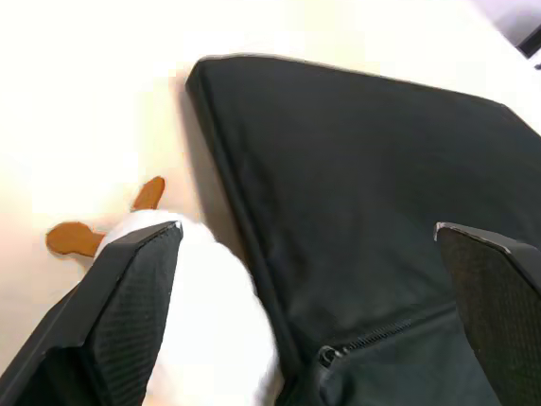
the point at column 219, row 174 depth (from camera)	0.207 m
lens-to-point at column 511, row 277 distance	0.070 m
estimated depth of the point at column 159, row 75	0.266 m
